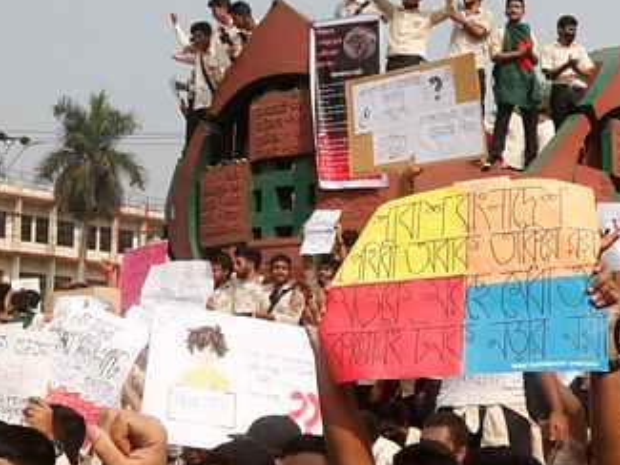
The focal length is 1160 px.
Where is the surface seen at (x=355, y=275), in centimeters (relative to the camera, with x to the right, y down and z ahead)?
(15, 14, 379)

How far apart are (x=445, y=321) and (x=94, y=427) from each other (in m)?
1.63

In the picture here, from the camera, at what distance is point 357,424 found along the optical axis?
3.27 m

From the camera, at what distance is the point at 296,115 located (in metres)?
14.9

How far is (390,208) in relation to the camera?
151 inches

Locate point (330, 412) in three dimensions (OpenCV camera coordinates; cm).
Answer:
(6, 52, 331)

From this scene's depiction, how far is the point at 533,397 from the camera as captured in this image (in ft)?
22.8

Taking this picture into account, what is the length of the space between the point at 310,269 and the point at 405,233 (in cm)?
933

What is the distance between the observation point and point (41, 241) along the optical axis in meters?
72.2

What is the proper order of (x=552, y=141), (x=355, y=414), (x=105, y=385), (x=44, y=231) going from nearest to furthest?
(x=355, y=414) → (x=105, y=385) → (x=552, y=141) → (x=44, y=231)

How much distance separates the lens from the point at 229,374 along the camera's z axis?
6.28 m

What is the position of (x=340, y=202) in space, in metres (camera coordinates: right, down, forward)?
(0.39, -0.37, 14.49)

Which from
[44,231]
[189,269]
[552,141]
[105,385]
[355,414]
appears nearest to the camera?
[355,414]

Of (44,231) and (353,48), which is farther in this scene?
(44,231)

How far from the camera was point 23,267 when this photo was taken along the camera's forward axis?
72.2 m

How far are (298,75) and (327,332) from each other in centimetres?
1160

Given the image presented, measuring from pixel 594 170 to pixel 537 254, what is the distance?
11.1 metres

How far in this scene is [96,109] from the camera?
2231 inches

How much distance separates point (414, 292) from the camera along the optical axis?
3704mm

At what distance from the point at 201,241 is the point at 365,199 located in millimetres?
2792

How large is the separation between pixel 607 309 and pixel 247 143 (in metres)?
12.6
